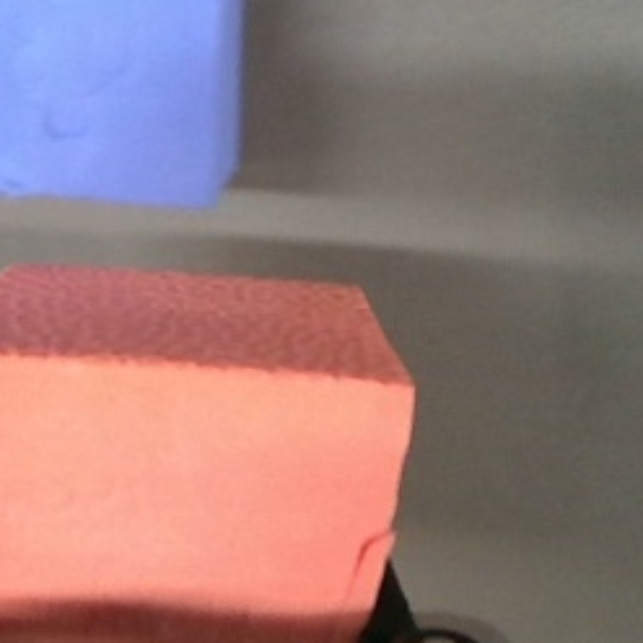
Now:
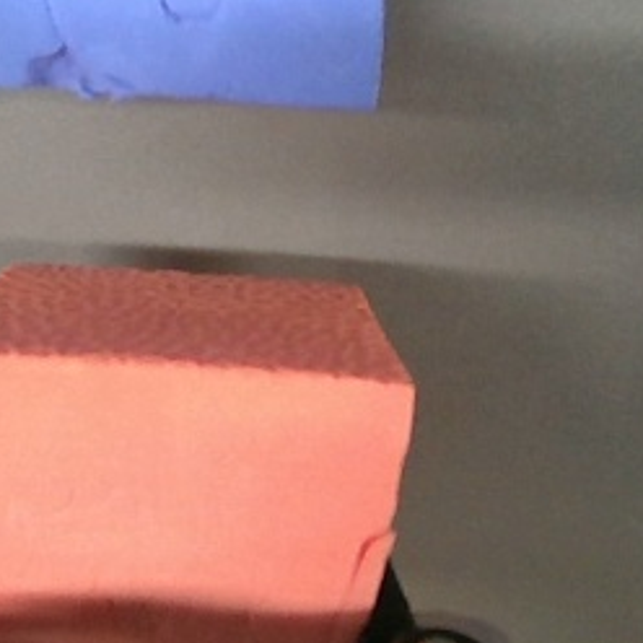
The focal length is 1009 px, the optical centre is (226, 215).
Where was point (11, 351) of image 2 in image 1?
moved
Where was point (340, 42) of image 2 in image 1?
[185, 155]
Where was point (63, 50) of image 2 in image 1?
out of view
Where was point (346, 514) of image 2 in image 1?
moved
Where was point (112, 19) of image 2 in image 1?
[7, 136]
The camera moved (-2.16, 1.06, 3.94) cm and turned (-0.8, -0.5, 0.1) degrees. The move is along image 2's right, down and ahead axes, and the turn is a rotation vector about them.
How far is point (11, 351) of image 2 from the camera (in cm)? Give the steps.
In image 1: it moved, so can't triangulate
Depth ≈ 11.5 cm
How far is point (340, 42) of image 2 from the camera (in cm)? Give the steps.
In image 1: (185, 155)
Lens distortion: small
Corrected for the turn = (185, 155) rotated by (0.8, 0.5, -0.1) degrees = (194, 141)
Shift in x = 194 − 340 = -146 px
Pixels from centre = 194 − 226 = -32 px
Depth = (focal length × move right − pixels from centre × move ahead) ÷ shift = (1009 × (-2.16) − (-32) × 3.94) ÷ (-146) = (-2179.44 − (-126.08)) ÷ (-146) = -2053.36 ÷ (-146) = 14.1 cm
